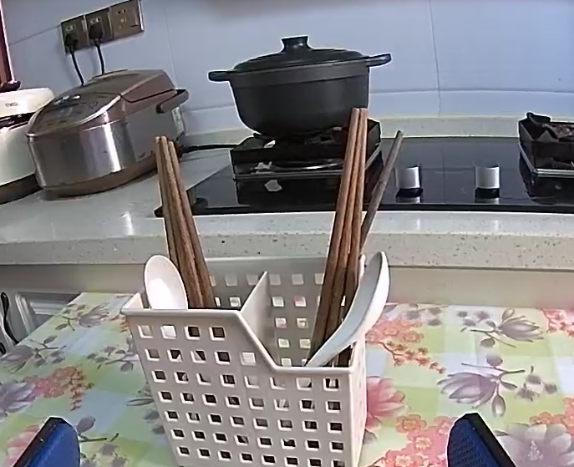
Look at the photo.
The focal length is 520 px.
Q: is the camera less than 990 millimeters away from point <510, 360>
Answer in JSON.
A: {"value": true}
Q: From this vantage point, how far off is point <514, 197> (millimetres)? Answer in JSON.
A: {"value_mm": 601}
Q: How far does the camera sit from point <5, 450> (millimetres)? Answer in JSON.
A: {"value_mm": 404}
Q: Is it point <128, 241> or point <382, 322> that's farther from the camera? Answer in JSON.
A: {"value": "point <128, 241>"}
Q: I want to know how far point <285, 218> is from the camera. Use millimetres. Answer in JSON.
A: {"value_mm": 631}
